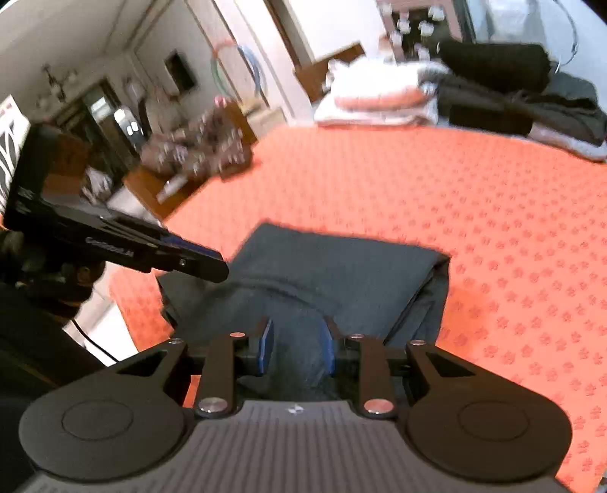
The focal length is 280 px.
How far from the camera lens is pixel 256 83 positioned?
2.626 metres

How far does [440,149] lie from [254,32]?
2.727 meters

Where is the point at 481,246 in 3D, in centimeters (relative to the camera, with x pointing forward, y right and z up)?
(25.2, 19.2, 0.9)

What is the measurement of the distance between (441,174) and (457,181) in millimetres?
29

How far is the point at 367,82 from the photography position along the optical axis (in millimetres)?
463

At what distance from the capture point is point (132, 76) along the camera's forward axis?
3.828 m

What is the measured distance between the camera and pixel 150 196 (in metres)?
0.670

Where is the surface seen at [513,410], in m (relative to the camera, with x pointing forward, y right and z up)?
(0.044, 0.050, -0.037)

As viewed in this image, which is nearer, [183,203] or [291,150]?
[291,150]

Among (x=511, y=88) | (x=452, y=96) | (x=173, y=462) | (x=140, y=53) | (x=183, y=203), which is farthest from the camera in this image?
(x=140, y=53)

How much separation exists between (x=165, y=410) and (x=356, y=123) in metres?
0.595

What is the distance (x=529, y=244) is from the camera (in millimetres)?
225

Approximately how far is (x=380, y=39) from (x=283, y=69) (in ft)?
6.775

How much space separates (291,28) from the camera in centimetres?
280.6

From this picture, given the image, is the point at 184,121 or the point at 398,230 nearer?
the point at 398,230

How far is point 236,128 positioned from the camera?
764mm

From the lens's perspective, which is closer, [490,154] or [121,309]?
[490,154]

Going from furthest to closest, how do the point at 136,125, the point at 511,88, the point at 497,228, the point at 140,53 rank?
the point at 136,125, the point at 140,53, the point at 511,88, the point at 497,228

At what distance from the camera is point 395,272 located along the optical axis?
8.13 inches

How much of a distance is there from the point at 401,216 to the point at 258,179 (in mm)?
316

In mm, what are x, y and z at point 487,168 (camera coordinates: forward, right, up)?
(321, 267, 123)

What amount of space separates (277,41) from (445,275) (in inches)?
120.87

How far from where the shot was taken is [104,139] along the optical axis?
4067mm
